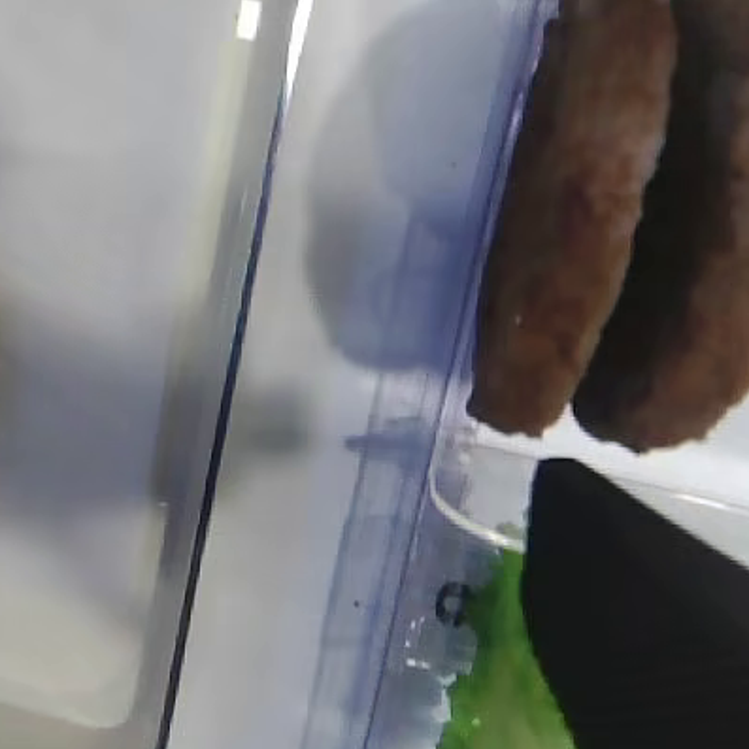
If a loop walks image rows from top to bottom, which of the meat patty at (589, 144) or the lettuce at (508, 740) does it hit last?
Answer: the lettuce
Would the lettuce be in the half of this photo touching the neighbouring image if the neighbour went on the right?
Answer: yes
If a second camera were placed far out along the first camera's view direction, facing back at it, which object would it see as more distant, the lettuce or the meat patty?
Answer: the meat patty
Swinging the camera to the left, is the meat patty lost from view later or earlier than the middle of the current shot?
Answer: earlier
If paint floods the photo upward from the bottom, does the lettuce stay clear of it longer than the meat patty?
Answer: no
